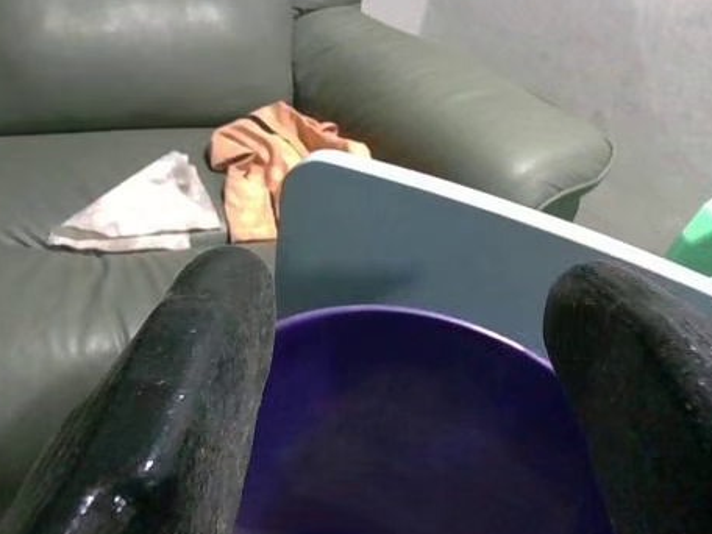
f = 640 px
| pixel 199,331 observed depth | 0.071 meters |
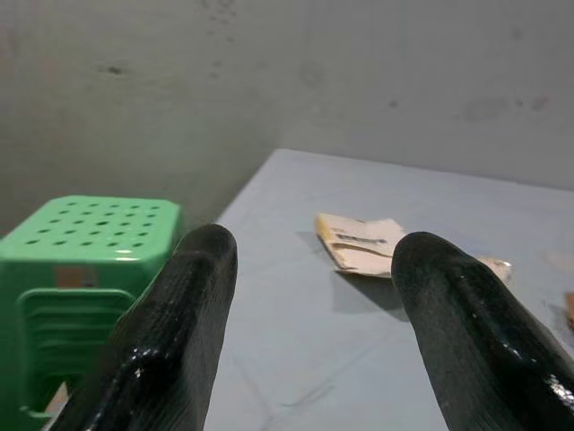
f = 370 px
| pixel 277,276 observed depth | 0.289 meters |
